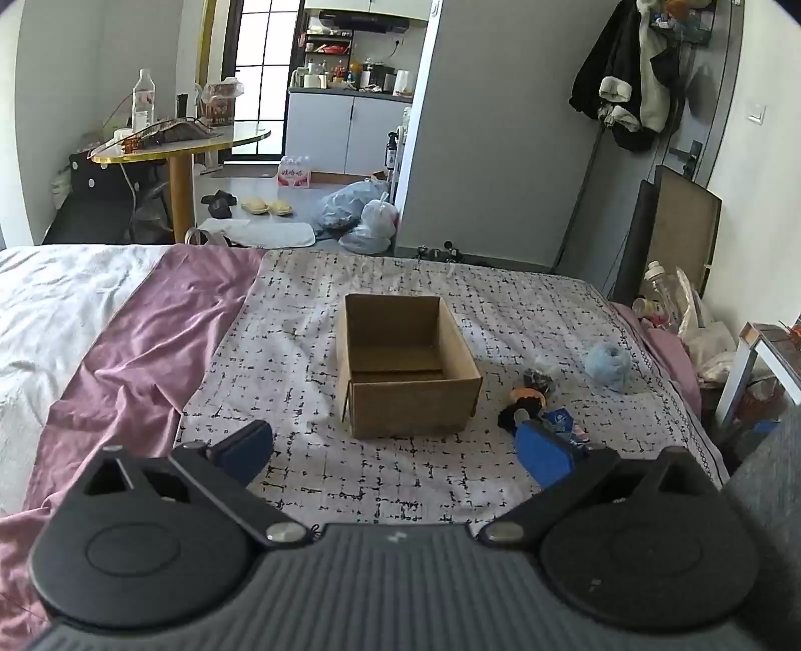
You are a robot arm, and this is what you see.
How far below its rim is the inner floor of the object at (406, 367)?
3.9 in.

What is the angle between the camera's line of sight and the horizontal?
35°.

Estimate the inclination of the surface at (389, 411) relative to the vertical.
2°.

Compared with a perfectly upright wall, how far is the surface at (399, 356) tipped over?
88°.

